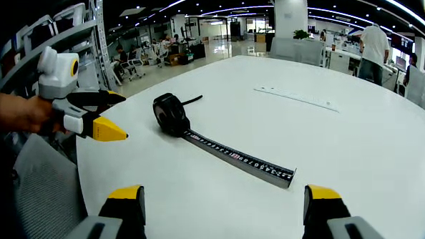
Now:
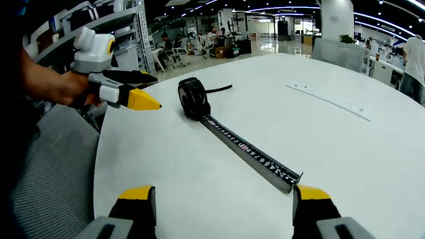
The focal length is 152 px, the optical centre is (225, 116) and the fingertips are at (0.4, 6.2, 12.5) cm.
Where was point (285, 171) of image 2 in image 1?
[280, 170]
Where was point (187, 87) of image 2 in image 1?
[165, 105]
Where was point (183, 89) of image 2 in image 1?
[160, 107]
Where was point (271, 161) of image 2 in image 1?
[265, 164]
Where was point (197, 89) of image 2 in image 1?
[176, 106]
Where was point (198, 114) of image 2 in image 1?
[179, 131]
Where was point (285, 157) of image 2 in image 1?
[274, 157]
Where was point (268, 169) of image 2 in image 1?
[265, 172]
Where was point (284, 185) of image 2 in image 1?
[283, 182]
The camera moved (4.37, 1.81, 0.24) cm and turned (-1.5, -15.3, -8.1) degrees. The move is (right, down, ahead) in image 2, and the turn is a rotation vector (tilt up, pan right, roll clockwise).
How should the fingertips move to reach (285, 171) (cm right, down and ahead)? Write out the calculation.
Match in image 1: (280, 170)
Lens distortion: large, but it has little effect on this depth
Corrected for the turn = (280, 170) rotated by (1.5, 15.3, 8.1) degrees = (321, 184)
Shift in x = 321 - 285 = 36 px
Pixels from centre = 321 - 225 = 96 px
Depth = (focal length × move right - pixels from centre × move ahead) / shift = (152 × 4.37 - 96 × 0.24) / 36 = (664.24 - 23.04) / 36 = 641.2 / 36 = 17.8 cm
Right of the camera ≈ 7.8 cm
Down from the camera ≈ 7.2 cm
Offset = (right, down, depth) - fingertips = (7.8, 7.2, 17.8) - (0.4, 6.2, 12.5) = (7.4, 1.0, 5.3) cm
Between the fingers? no
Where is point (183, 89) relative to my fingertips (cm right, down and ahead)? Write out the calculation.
Match in image 1: (160, 107)
Lens distortion: too large to triangulate
Estimated depth ≈ 32.1 cm
Right of the camera ≈ -9.3 cm
Down from the camera ≈ -5.9 cm
Offset = (right, down, depth) - fingertips = (-9.3, -5.9, 32.1) - (0.4, 6.2, 12.5) = (-9.7, -12.1, 19.6) cm
Between the fingers? no
